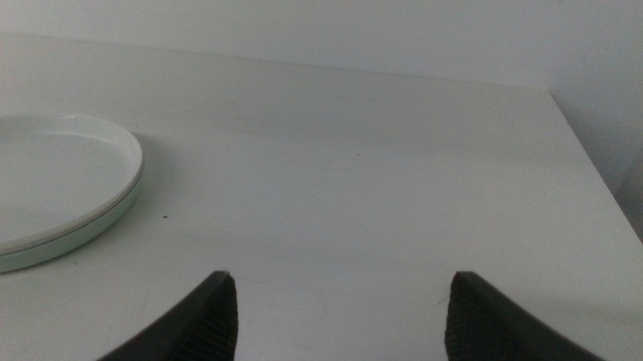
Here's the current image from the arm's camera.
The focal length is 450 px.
From the viewpoint of this photo, pixel <465, 196> is 387 mm away.
The z-distance from the camera to pixel <244, 139> is 445 mm.
The range from the camera to pixel <464, 318> is 107 mm.
The image puts pixel <265, 121> at a depth of 479 mm.
The z-distance from the camera to pixel <478, 165> is 429 mm.
The real-world distance between pixel <254, 18> and pixel <265, 121> is approximately 186 mm.
